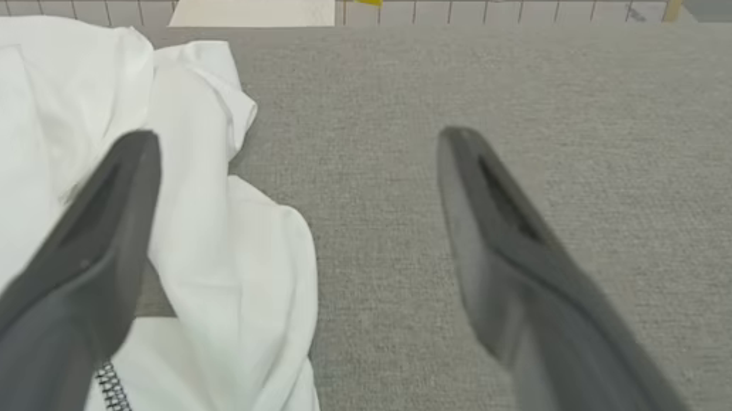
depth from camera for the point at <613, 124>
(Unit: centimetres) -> 38.0cm
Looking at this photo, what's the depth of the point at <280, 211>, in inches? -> 11.3in
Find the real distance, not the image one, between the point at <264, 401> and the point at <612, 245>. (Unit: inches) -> 6.5in
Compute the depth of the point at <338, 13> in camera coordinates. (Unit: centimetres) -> 100.2cm
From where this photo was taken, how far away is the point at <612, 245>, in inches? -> 12.3in
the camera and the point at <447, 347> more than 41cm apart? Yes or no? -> no
